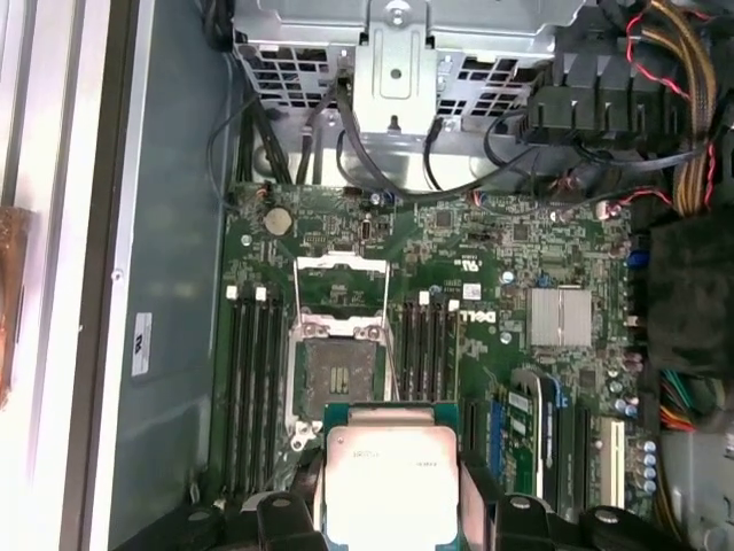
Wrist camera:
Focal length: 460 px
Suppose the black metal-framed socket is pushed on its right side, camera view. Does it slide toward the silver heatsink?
no

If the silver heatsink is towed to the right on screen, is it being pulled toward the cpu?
no

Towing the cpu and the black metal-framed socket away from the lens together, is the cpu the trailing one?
yes

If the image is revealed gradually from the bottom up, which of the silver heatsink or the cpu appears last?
the silver heatsink

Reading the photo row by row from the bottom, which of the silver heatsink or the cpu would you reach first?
the cpu

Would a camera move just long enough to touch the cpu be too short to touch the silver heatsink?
yes

